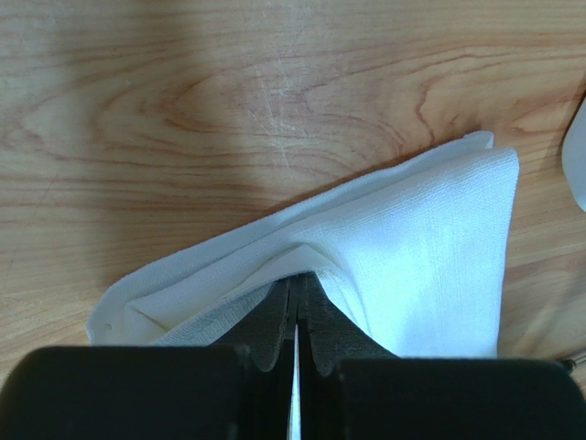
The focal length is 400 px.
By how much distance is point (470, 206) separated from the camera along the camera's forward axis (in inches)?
5.70

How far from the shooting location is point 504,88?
132 millimetres

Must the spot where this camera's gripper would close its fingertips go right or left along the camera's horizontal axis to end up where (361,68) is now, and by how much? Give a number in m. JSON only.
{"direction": "right", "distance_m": 0.018}

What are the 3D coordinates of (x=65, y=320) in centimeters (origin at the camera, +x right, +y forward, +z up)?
(-7.9, 13.8, -3.5)

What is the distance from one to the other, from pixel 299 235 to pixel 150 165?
0.05 m

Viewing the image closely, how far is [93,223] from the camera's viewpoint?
0.12 m

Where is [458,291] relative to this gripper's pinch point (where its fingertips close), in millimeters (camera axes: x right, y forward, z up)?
(72, 24, -12)

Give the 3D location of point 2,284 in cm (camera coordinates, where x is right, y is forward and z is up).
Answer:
(-9.0, 12.2, -2.0)

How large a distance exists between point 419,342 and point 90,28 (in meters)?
0.18

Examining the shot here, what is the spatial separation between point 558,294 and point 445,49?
19.8cm

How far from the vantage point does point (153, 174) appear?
0.377 feet

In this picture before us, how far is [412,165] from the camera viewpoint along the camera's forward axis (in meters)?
0.14

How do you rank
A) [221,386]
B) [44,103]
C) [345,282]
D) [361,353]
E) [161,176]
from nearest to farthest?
1. [221,386]
2. [361,353]
3. [44,103]
4. [161,176]
5. [345,282]

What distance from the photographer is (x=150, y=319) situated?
0.14 meters

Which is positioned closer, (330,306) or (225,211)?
(330,306)

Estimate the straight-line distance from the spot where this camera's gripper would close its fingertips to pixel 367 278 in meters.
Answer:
0.03

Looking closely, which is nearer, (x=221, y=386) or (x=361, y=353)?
(x=221, y=386)

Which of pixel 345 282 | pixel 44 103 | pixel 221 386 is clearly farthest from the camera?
pixel 345 282

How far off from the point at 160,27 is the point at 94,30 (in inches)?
0.57

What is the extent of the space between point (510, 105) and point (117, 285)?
15.0 cm

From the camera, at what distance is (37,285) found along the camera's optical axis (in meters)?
0.13

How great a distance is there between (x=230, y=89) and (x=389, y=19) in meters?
0.05

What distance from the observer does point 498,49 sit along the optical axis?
4.83 inches

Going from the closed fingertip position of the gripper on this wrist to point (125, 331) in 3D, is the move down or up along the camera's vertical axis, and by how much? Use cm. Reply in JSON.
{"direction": "down", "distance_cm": 1.9}

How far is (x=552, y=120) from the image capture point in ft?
0.49

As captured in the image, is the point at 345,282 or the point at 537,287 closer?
the point at 345,282

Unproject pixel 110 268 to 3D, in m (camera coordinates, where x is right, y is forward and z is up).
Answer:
(-0.060, 0.130, -0.016)
